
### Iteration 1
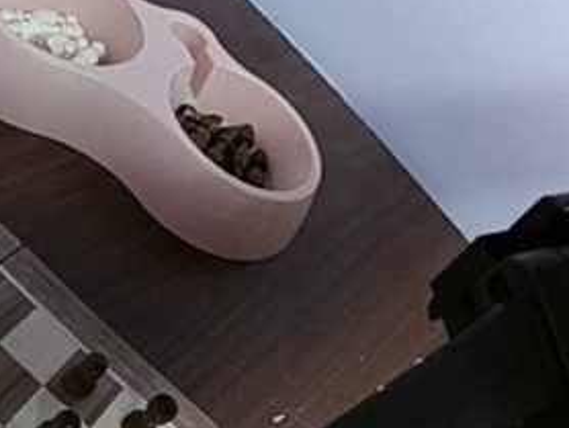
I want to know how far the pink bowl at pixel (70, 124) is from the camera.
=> 43.3cm
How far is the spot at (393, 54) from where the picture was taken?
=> 75.4cm
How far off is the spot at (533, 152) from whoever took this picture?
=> 70.6cm
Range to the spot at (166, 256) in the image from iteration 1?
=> 43.5cm

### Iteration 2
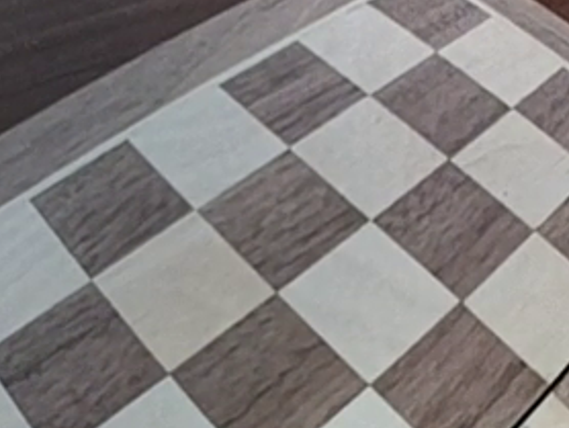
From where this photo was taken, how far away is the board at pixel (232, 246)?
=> 16.2cm

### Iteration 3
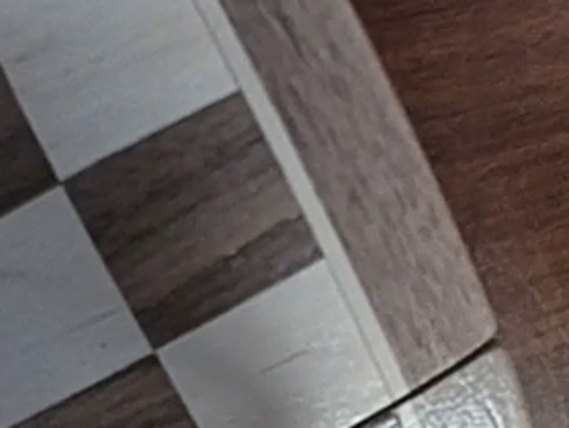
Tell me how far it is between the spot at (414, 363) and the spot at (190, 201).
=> 4.7cm

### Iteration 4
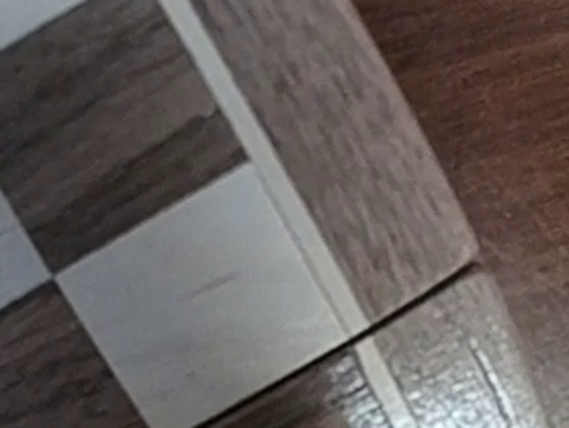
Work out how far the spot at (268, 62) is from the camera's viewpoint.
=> 9.1cm

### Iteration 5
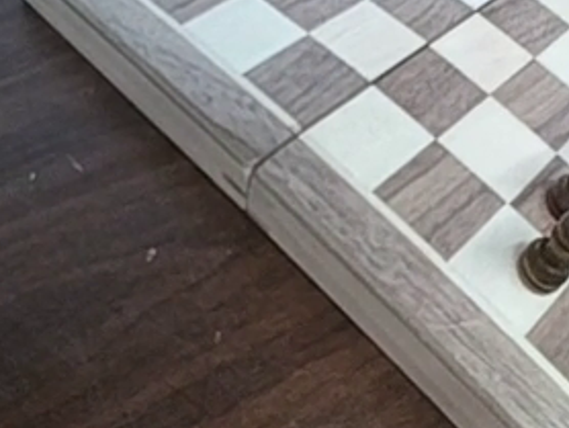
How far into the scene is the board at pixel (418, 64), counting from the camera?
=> 22.7cm
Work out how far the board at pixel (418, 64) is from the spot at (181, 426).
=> 13.9cm

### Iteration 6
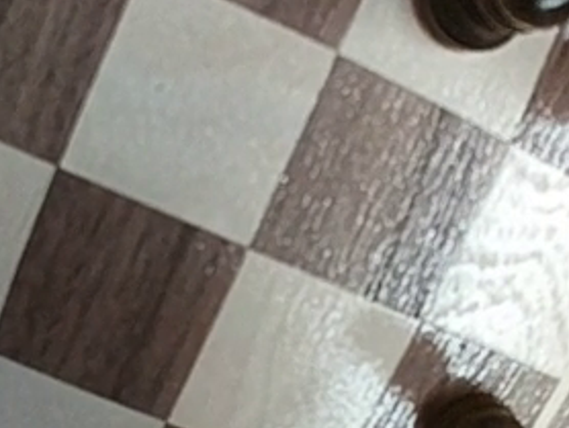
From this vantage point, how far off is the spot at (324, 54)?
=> 9.5cm
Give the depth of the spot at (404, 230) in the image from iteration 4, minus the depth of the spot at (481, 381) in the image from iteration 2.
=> -4.9cm
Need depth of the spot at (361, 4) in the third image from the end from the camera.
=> 11.8cm
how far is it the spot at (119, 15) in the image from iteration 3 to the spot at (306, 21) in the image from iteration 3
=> 2.9cm
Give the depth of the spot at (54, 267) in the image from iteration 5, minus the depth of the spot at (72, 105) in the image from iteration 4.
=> 11.5cm
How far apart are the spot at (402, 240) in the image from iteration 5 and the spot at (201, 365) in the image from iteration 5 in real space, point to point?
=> 6.6cm
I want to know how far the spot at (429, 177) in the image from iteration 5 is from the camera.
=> 20.2cm
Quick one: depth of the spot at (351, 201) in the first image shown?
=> 61.2cm
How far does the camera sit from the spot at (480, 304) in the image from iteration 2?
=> 15.6cm
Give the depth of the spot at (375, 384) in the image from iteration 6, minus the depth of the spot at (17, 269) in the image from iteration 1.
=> -22.5cm
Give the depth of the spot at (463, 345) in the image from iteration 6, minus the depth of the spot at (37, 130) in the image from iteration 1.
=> -32.3cm
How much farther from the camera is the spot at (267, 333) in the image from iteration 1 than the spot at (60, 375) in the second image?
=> 30.8cm
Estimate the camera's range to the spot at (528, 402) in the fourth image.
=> 10.3cm
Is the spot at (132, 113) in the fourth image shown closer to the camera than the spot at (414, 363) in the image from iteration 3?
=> yes
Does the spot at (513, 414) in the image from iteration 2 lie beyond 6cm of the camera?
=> yes
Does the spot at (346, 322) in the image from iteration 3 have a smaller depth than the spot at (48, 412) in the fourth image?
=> no
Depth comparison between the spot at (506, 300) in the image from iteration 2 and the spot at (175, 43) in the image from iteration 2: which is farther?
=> the spot at (175, 43) in the image from iteration 2
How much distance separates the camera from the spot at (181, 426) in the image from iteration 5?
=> 18.1cm
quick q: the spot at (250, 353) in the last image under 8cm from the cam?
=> no
